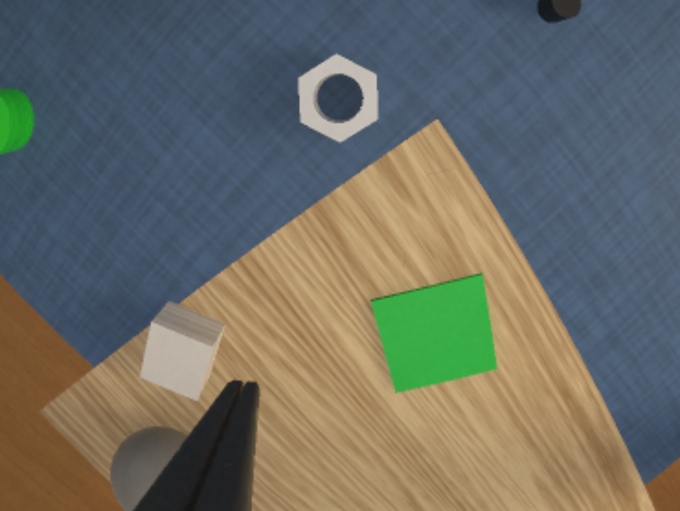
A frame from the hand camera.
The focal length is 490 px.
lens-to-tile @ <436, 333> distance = 24.3 cm
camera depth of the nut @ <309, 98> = 19.5 cm
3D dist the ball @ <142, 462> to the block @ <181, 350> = 6.8 cm
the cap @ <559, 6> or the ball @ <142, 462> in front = the cap
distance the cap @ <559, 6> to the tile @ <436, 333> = 16.5 cm
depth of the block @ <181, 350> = 22.8 cm
